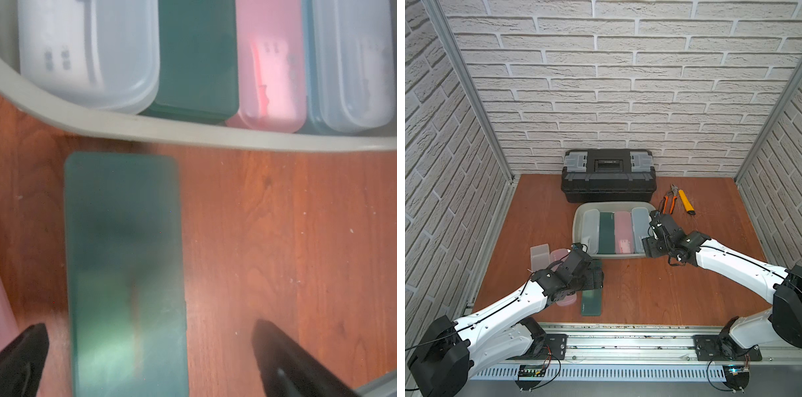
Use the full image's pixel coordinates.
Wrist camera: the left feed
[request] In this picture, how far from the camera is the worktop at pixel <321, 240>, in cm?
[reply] Looks like 24.9 centimetres.
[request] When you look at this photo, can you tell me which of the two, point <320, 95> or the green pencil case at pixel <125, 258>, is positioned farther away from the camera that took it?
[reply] Probably point <320, 95>.
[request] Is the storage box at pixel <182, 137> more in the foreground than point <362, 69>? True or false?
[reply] True
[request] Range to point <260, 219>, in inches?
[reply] Estimated at 8.2 inches.
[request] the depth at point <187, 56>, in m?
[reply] 0.144 metres, roughly.
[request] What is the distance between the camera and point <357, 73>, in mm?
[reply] The camera is 212 millimetres from point <357, 73>.
